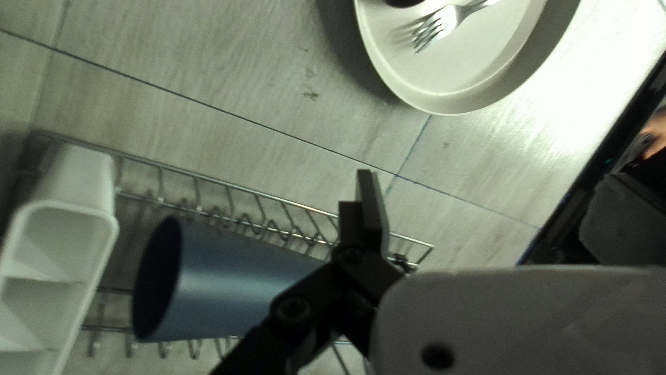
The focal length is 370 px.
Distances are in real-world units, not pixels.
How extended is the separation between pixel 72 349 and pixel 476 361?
38.5 centimetres

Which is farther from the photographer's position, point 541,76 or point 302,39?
point 541,76

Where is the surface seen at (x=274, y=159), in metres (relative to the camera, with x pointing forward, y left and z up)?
(0.332, 0.051, 0.025)

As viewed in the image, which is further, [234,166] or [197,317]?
[234,166]

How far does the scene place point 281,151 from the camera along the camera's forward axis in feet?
1.088

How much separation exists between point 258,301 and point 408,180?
0.210m

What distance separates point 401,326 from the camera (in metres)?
0.071

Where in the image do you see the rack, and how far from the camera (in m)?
(277, 200), 0.351 m

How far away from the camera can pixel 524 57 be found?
1.269ft

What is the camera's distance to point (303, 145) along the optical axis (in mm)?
338

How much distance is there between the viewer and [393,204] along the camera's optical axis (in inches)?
16.30

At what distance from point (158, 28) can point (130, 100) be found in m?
0.054

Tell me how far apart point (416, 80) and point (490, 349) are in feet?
1.045

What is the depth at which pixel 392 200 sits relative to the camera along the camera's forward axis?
0.411 metres

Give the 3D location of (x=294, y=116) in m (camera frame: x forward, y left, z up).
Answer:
(0.323, 0.032, 0.061)

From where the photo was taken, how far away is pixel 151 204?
0.994 feet

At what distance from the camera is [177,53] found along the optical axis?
10.50 inches

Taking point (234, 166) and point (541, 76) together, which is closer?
point (234, 166)
